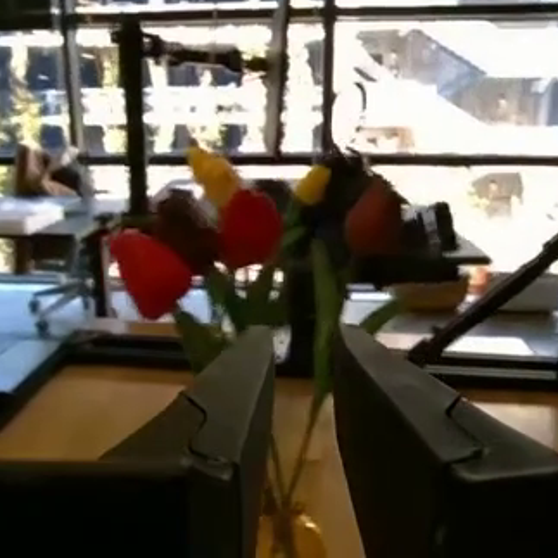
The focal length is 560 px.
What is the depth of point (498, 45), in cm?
333.7
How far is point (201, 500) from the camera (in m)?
0.035
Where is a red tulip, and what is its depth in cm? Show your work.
Pixel: (154, 272)
Edge pixels: (129, 230), (173, 306)
Size in the image = √((173 - 129)² + (306 - 230)²) = 88 px
Physical size ≈ 4.3 cm
Distance = focal length × physical size / size in the image = 560 × 4.3 / 88 = 27.4 cm
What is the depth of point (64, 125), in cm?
355.3
